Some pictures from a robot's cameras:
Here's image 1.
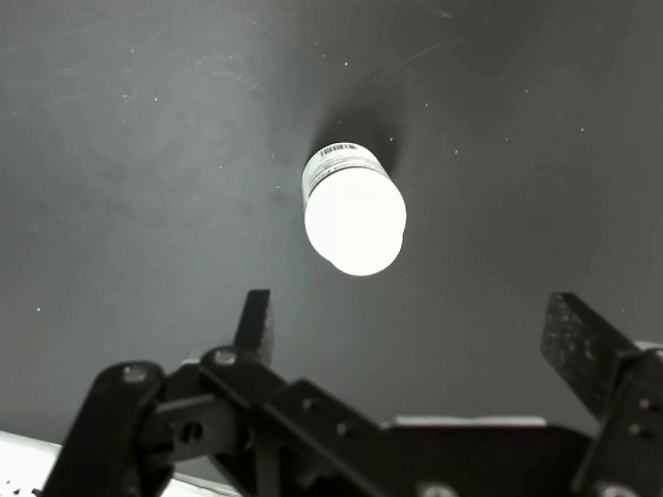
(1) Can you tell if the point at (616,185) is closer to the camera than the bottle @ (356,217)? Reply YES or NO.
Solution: NO.
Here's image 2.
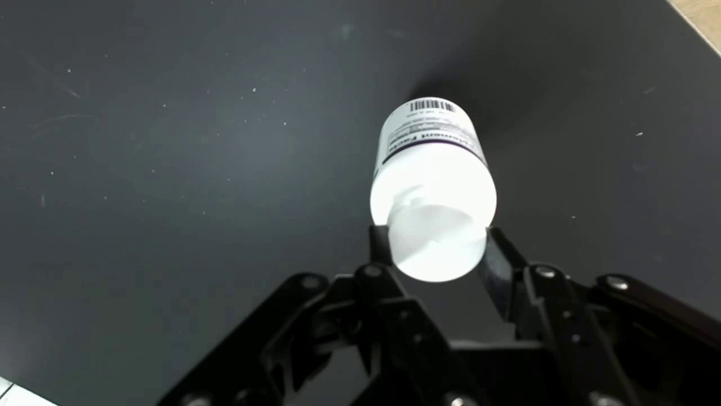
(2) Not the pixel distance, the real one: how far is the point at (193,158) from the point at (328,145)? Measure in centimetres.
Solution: 10.7
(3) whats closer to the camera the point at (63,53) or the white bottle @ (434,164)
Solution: white bottle @ (434,164)
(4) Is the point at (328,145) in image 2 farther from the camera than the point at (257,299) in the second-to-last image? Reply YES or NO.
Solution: YES.
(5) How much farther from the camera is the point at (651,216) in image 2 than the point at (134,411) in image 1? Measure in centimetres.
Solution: 19.2
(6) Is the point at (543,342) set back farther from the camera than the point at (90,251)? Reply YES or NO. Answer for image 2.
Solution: NO.
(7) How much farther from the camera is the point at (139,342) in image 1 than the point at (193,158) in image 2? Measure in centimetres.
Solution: 7.1
